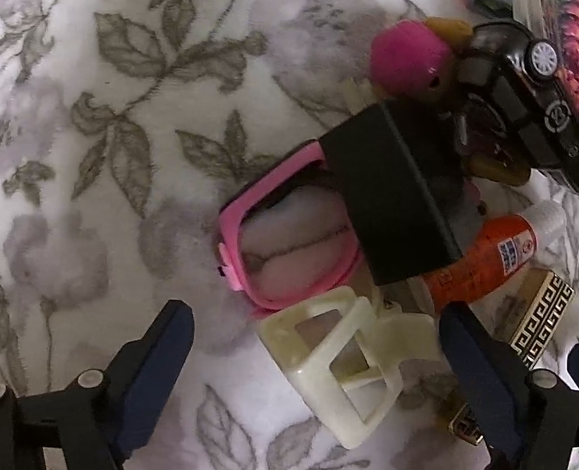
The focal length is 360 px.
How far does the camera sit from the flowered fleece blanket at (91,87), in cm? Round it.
14
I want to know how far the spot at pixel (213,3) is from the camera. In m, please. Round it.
0.14
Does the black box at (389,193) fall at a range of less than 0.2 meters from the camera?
Yes.
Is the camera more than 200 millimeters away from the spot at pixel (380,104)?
No.
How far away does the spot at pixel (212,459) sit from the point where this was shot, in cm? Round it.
14
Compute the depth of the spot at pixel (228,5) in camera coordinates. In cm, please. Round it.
14
